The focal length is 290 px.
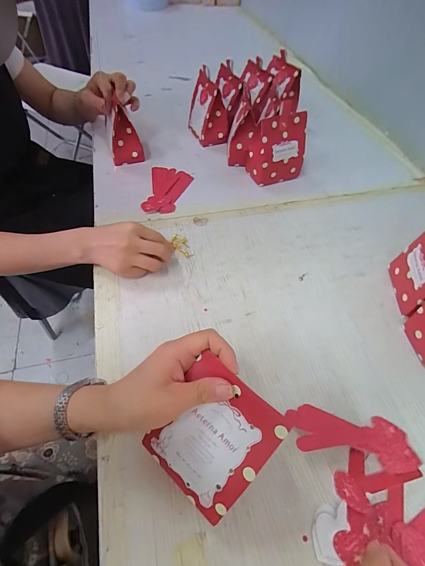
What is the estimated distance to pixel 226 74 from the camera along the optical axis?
1.999 ft

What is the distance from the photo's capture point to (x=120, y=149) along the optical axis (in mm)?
579

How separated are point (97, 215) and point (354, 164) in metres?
0.672

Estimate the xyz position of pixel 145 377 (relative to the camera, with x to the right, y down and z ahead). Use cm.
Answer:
(-5.7, 8.0, 24.8)

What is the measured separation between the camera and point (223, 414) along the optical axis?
0.823 feet

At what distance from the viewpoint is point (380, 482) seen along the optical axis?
0.279 metres

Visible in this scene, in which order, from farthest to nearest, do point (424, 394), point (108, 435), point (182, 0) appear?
point (182, 0), point (424, 394), point (108, 435)

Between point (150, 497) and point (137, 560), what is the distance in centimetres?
4.6

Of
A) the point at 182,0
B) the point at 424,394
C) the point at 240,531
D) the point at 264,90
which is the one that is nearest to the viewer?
the point at 240,531

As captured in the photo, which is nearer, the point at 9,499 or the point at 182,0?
the point at 9,499

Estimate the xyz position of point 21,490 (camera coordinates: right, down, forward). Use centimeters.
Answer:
(-22.1, 24.1, 33.8)

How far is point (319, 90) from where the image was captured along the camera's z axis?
86.5 centimetres

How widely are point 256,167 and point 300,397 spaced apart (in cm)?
42.4

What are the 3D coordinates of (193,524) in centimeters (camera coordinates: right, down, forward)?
(-1.8, 23.0, 27.8)

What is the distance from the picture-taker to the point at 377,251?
0.488m

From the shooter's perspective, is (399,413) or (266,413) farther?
(399,413)

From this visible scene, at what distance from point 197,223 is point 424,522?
1.541ft

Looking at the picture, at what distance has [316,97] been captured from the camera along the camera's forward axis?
86.5cm

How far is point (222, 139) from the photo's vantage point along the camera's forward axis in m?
0.657

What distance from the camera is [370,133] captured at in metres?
0.788

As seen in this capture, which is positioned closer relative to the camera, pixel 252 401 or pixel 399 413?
pixel 252 401

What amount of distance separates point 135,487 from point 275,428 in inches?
6.54

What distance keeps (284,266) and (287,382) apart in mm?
183
